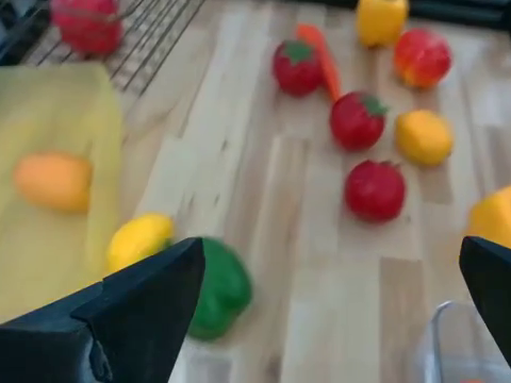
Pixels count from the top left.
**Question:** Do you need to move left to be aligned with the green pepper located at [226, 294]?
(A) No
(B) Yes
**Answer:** B

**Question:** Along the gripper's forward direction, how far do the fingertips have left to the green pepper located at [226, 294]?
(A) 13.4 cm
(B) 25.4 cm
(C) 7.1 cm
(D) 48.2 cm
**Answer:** A

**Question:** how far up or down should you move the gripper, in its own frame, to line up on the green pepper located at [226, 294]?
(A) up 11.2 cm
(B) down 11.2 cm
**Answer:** B

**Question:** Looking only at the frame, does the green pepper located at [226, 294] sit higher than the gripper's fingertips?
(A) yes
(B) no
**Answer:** B

